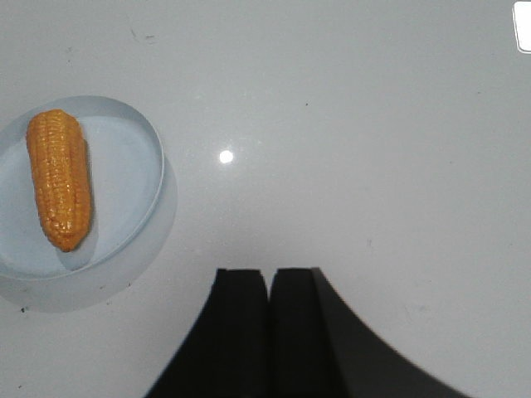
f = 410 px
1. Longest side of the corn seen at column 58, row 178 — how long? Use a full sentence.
Physically, the corn seen at column 58, row 178 is about 131 millimeters in length.
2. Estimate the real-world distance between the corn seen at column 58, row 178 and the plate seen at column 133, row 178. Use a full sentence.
The segment joining the corn seen at column 58, row 178 and the plate seen at column 133, row 178 has a length of 63 millimeters.
